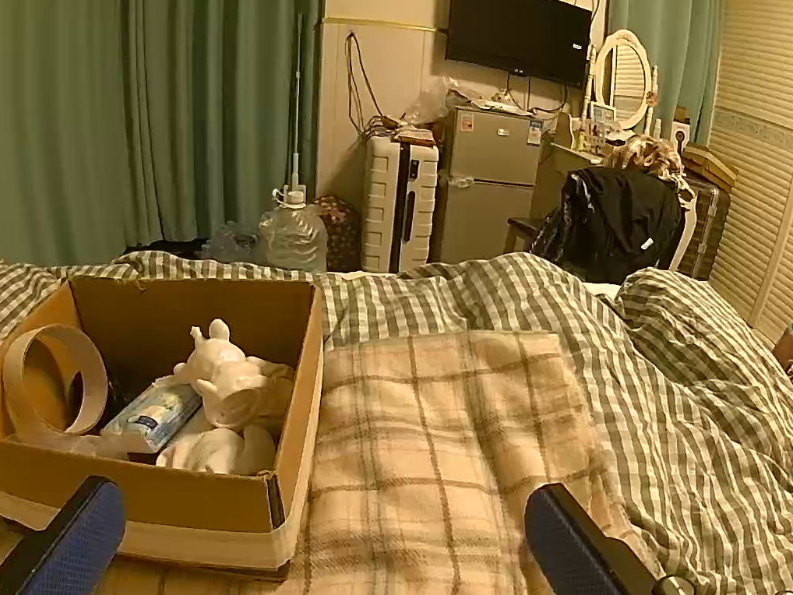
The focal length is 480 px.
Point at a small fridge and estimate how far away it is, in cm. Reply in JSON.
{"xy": [485, 181], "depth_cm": 192.7}
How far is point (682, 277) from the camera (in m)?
0.525
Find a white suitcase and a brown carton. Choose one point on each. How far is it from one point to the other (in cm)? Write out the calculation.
White suitcase: pixel (399, 184), depth ≈ 190.9 cm
Brown carton: pixel (239, 522), depth ≈ 22.9 cm
Offset in the image plane ≈ 82.4 cm
Depth offset = 190.9 - 22.9 = 168.0 cm
Distance = √(offset in the image plane² + depth offset²) = √(82.4² + 168.0²) = 187.1 cm
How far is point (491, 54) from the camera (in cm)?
190.7
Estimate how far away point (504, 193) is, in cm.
195.7
